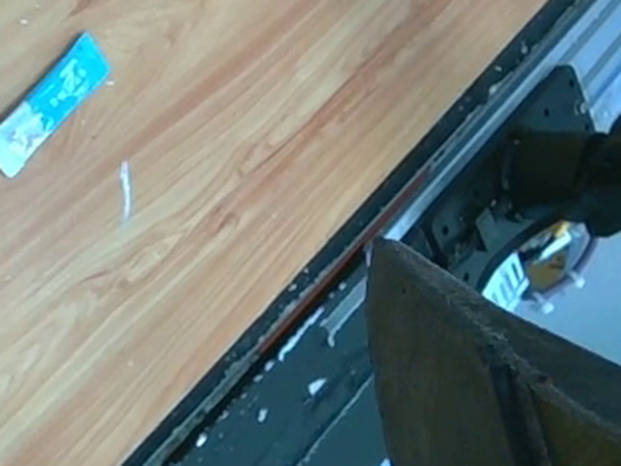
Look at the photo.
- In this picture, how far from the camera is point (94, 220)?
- 41.6 centimetres
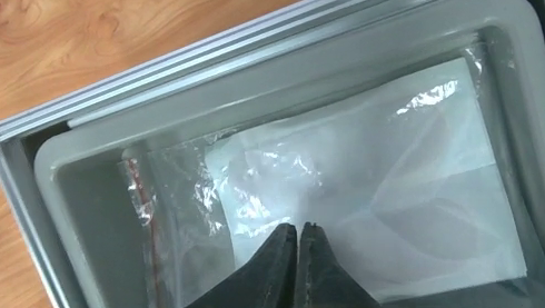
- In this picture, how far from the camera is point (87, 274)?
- 14.9 centimetres
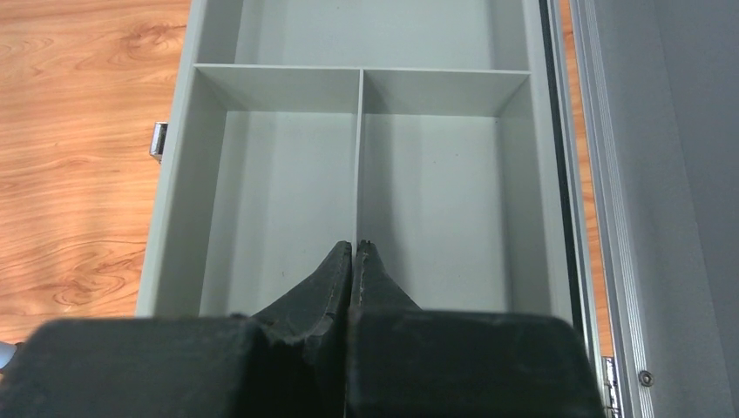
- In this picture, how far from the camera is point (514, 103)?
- 15.6 centimetres
